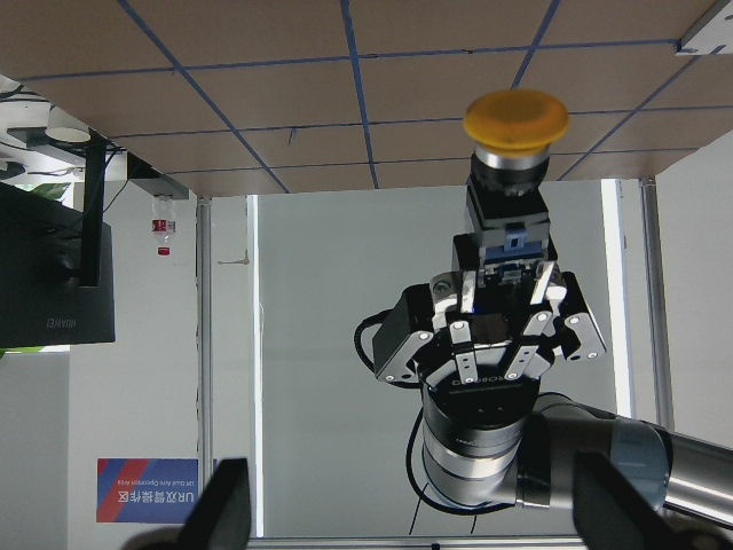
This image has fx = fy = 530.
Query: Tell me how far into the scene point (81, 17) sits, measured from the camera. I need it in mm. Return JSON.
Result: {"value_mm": 597}
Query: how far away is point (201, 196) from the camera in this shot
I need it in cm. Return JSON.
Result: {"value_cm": 142.8}
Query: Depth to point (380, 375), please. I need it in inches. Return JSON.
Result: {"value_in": 12.6}
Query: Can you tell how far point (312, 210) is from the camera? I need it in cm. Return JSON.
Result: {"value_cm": 265.9}
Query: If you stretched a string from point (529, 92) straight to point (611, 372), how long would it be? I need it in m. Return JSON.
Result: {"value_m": 2.584}
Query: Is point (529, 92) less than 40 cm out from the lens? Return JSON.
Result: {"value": true}
